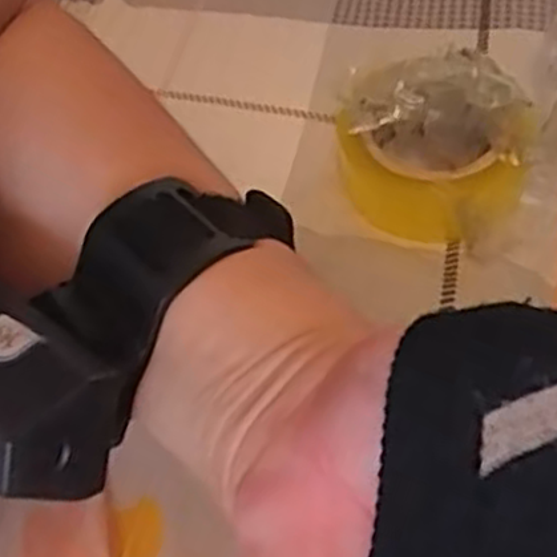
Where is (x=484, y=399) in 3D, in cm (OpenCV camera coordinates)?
(3.5, 2.0, 15.7)

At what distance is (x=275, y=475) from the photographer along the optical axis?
0.632ft

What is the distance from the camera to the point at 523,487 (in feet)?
0.500

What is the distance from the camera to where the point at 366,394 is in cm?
17.8

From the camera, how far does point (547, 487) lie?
0.151 meters

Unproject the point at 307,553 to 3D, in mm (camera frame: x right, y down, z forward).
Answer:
(5, 52, 181)

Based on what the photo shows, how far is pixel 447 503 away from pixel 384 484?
1.2cm

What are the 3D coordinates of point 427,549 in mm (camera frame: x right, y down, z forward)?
(25, 45, 158)

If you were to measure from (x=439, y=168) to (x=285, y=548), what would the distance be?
13.96 inches

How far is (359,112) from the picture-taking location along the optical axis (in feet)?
1.634

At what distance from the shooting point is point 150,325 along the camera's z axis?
228mm

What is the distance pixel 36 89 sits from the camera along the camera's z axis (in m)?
0.272

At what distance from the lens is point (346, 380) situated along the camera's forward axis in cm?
18.3

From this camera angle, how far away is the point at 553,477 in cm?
15.0
